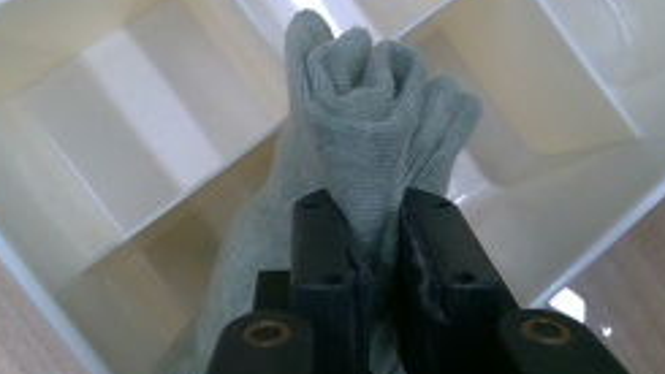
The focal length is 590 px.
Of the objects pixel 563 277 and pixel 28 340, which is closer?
pixel 563 277

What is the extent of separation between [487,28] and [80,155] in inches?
4.92

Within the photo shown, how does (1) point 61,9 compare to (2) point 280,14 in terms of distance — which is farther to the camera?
(2) point 280,14

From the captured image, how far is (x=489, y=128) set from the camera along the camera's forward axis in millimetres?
196

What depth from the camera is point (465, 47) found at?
19.0 cm

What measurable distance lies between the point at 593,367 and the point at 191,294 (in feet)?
0.438

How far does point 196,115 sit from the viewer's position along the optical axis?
17.8 cm

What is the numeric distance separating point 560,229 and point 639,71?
0.306ft

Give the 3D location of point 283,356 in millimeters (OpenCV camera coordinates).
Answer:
(-5, 18, 63)

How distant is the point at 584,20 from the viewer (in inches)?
8.04

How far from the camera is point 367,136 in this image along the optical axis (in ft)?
0.297

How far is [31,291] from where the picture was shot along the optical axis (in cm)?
9.4

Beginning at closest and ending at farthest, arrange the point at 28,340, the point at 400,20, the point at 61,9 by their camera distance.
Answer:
the point at 61,9
the point at 28,340
the point at 400,20

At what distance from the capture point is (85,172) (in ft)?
0.559

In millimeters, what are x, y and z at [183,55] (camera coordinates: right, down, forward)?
(-45, -40, 179)

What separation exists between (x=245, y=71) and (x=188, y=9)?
0.027m

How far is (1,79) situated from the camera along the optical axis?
155 millimetres
